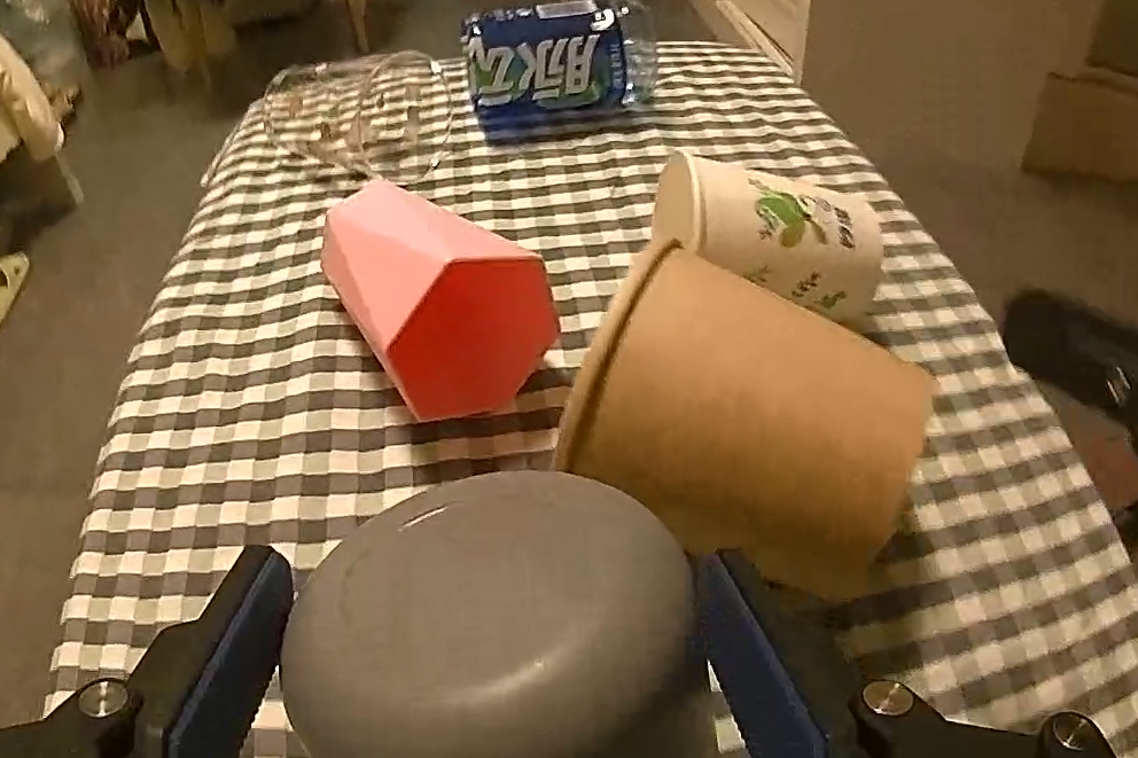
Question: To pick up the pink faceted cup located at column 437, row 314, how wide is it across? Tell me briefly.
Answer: Somewhere near 58 millimeters.

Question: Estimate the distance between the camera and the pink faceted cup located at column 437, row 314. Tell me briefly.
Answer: Roughly 221 millimeters.

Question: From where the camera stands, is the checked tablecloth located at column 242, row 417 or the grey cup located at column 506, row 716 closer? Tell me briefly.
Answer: The grey cup is closer.

